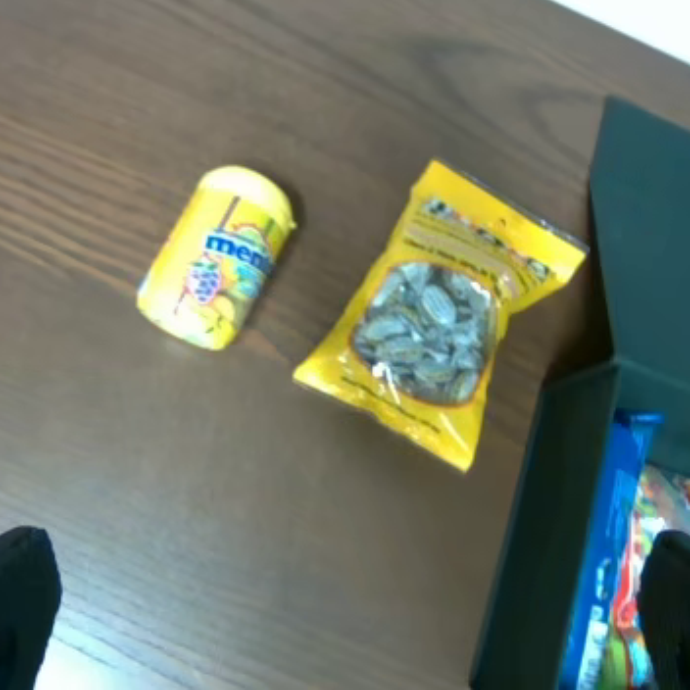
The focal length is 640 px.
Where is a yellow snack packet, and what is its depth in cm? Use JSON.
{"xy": [477, 259], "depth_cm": 37.7}
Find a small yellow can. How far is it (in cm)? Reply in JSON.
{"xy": [210, 269], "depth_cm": 32.6}
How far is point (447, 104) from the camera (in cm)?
45.2
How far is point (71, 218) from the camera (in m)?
0.377
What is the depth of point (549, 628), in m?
0.303
